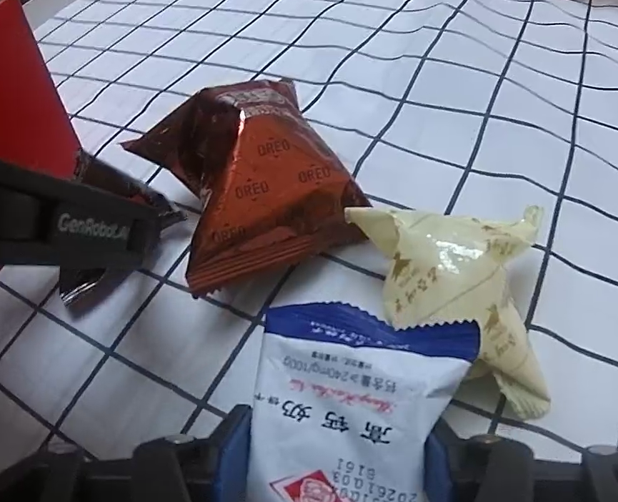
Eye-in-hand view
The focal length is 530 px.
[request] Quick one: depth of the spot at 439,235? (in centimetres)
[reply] 16.1
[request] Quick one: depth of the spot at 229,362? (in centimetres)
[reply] 19.1
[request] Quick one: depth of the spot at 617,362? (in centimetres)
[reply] 17.3
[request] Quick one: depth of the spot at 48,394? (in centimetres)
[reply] 18.7
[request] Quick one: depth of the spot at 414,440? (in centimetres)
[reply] 11.5
